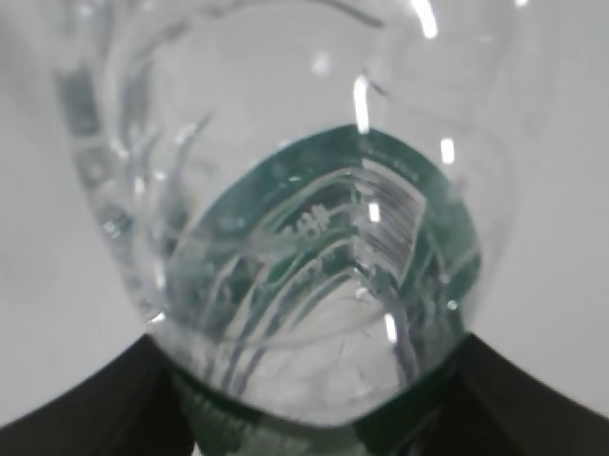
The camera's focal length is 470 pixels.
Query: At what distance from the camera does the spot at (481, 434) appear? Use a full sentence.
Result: The camera is separated from the spot at (481, 434) by 7.0 centimetres.
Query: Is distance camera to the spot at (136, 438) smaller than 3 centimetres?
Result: No
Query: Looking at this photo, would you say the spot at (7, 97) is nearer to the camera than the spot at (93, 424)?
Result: No
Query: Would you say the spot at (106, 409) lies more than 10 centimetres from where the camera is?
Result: No
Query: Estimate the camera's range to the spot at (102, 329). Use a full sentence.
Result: Measured from the camera, the spot at (102, 329) is 31.6 centimetres away.
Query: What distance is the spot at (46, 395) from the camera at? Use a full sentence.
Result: Relative to the camera, the spot at (46, 395) sits at a depth of 29.2 centimetres.
